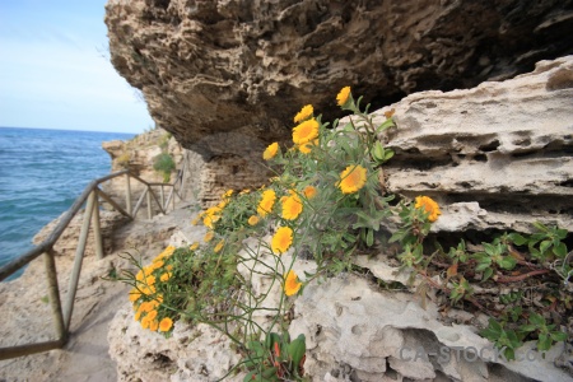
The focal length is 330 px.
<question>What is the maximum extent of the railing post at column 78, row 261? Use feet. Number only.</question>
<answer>3.6</answer>
